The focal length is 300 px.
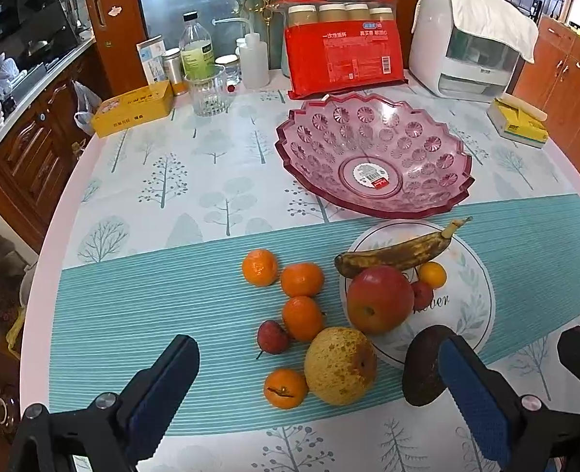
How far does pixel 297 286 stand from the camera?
0.978 ft

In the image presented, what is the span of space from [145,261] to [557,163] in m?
0.859

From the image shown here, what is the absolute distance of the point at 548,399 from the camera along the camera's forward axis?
0.721 feet

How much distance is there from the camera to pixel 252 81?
603 mm

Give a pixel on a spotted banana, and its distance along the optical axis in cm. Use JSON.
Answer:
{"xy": [398, 252], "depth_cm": 31.6}

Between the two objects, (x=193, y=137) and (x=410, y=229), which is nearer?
(x=410, y=229)

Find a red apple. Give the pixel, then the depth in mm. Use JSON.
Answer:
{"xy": [379, 298], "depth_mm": 261}

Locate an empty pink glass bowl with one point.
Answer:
(373, 157)

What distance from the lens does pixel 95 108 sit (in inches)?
56.78

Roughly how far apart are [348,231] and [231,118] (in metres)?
0.339

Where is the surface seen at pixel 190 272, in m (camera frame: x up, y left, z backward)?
(-0.043, 0.123, -0.350)

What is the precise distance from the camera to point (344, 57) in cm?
52.6

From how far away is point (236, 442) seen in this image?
23.7 centimetres

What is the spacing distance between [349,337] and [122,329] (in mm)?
265

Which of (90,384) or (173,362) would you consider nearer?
(173,362)

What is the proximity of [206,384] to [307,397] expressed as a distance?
0.343 feet

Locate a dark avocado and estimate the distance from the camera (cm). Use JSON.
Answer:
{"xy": [424, 373], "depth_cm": 22.9}

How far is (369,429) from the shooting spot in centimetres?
23.9

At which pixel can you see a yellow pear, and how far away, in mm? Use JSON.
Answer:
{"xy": [341, 366], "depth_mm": 225}

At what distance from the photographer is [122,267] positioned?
35.7 cm

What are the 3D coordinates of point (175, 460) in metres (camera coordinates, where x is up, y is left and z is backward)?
(-0.222, 0.123, -0.222)
